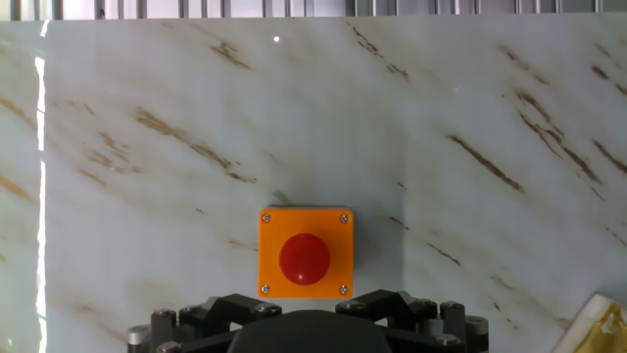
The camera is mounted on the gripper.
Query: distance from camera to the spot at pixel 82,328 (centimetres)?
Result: It's 42.0 cm away.
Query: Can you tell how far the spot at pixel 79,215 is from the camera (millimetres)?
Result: Somewhere near 421 mm.
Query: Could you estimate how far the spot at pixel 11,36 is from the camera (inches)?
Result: The depth is 16.5 in.
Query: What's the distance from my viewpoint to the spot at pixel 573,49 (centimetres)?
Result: 43.1 cm.
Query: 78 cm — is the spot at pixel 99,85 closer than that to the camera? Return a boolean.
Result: true
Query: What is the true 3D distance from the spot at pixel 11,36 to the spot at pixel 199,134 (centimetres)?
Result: About 20.0 cm.
